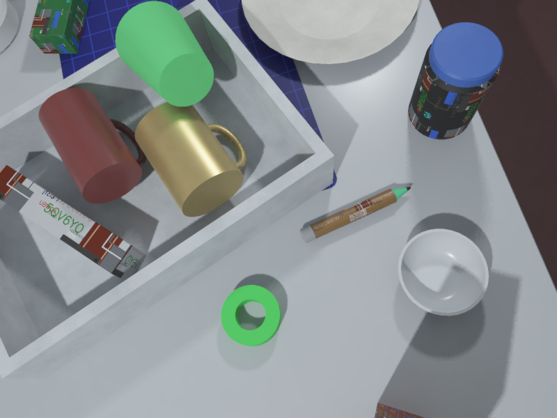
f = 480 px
Prompt: How distant is the mug seen at (x=91, y=145) from the cup seen at (x=164, y=53)? I need it in metres.
Response: 0.122 m

Prompt: i need the depth for the jar seen at (x=454, y=79)
I need it in metres.
Response: 0.456 m

Prompt: What depth would a depth sensor at the camera report for the cup seen at (x=164, y=53)? I need it in metres.
Response: 0.477 m

Prompt: I'd like the distance from the camera to the mug seen at (x=91, y=145). I need it in metres.
Response: 0.498 m

Prompt: Depth check: is pixel (x=489, y=37) in front of pixel (x=10, y=41) from the camera's point of view? (yes/no)
Response: yes

Prompt: Find the depth of pixel (x=104, y=64). I need it in metres.
Response: 0.550 m

Prompt: Does the camera see pixel (x=111, y=291) at a greater distance than pixel (x=186, y=222)? (yes/no)
Response: no

